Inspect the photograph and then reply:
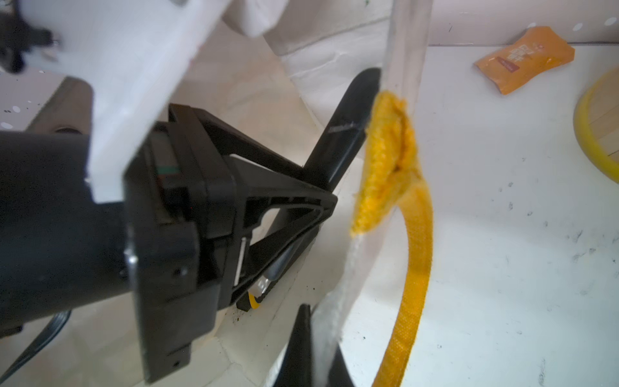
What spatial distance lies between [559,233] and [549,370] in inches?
4.90

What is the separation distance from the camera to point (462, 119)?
292mm

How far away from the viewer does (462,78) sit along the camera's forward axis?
31.0 cm

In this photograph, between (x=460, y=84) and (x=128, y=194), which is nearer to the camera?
(x=128, y=194)

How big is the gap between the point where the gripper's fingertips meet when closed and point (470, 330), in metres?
0.225

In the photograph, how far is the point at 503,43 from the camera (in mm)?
313

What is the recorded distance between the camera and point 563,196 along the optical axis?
0.779 feet

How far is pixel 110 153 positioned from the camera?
0.168 feet

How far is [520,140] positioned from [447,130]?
8.0 centimetres

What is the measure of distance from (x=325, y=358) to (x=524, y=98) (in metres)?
0.380

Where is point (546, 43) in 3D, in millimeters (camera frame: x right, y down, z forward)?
(310, -181, 283)

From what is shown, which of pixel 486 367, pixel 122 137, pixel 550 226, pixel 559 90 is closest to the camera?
pixel 122 137

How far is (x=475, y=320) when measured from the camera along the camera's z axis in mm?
225

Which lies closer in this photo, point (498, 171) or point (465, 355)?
point (465, 355)

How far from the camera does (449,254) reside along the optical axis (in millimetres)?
249

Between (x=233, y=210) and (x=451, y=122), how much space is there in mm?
326

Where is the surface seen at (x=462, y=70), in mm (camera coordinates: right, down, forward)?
(221, -163, 313)

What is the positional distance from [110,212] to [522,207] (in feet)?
1.141

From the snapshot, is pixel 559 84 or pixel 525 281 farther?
pixel 559 84

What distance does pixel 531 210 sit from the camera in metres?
0.241

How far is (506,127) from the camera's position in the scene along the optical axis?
0.274 m

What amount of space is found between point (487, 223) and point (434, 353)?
0.146m

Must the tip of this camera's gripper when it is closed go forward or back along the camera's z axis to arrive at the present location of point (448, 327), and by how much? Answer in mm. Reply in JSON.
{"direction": "forward", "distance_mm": 134}

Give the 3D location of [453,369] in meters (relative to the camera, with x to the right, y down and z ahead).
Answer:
(0.144, 0.167, 0.218)

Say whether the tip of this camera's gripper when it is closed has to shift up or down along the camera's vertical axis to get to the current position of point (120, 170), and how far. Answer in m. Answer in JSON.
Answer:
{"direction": "up", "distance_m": 0.056}

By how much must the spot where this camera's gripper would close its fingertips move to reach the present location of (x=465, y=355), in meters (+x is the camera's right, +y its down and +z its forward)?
(0.156, 0.104, 0.123)

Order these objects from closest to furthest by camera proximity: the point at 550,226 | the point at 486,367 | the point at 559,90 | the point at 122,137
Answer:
1. the point at 122,137
2. the point at 486,367
3. the point at 550,226
4. the point at 559,90
